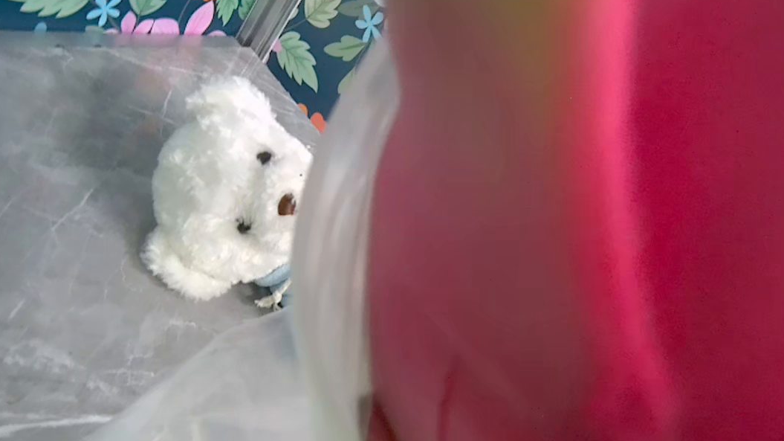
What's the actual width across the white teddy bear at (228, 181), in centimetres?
9.5
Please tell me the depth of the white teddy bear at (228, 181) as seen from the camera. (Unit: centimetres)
32.7
